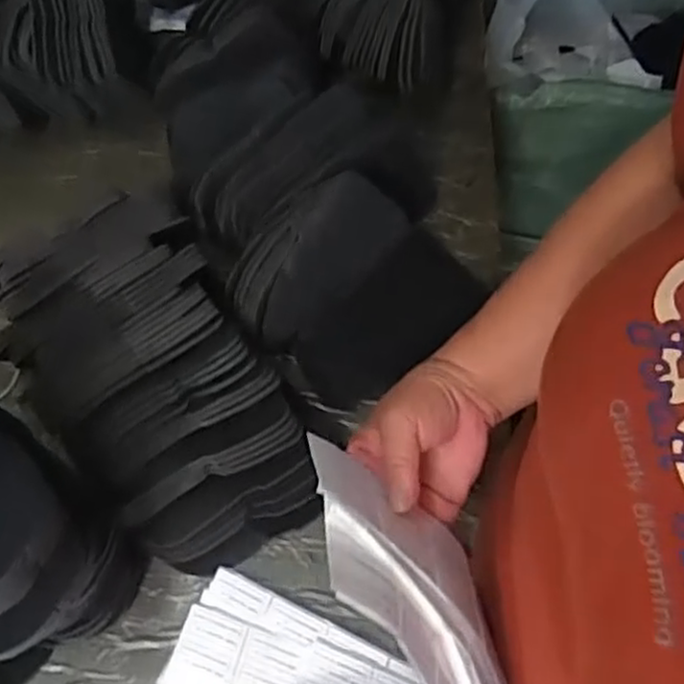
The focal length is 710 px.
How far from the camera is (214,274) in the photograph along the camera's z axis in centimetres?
62.7

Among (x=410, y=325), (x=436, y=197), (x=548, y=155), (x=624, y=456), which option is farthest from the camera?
(x=548, y=155)

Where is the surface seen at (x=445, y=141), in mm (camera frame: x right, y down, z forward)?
(98, -195, 676)

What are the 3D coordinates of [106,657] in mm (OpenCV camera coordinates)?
(-162, 210, 502)

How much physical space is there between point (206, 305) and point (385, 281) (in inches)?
5.71

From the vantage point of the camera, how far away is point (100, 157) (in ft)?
2.21

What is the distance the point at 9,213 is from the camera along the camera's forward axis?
641mm

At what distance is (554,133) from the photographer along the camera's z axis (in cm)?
89.2

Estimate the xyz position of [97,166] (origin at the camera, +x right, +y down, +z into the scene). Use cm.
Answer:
(-24.3, -17.5, 67.2)

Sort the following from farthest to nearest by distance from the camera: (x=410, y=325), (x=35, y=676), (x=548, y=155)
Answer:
(x=548, y=155), (x=410, y=325), (x=35, y=676)

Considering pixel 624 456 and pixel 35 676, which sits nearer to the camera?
pixel 624 456

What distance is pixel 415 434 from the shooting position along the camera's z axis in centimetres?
43.0

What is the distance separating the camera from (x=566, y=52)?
104.9 centimetres

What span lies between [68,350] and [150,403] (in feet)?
0.25

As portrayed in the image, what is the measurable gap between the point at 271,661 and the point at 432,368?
220mm

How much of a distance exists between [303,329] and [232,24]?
11.32 inches

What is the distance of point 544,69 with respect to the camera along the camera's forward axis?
109.0 cm

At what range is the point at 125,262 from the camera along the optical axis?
0.52 m

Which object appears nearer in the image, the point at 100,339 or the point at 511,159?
the point at 100,339

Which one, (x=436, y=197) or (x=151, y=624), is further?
(x=436, y=197)

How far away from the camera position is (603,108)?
85.6 cm

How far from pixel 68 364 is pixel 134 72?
286mm

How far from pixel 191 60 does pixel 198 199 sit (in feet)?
0.46
